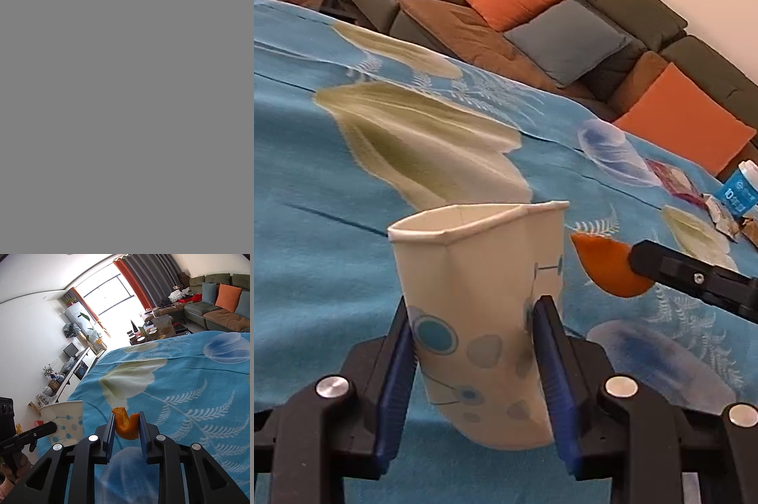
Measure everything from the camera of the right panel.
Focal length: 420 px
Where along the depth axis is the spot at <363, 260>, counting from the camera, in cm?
18.0 cm.
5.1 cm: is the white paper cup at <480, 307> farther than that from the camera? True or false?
True.
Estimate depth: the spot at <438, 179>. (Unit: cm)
24.0 cm.
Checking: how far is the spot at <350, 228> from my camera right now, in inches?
7.3 in.
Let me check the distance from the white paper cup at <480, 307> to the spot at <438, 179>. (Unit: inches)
6.1 in.
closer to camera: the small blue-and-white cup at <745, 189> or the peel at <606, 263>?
The peel.
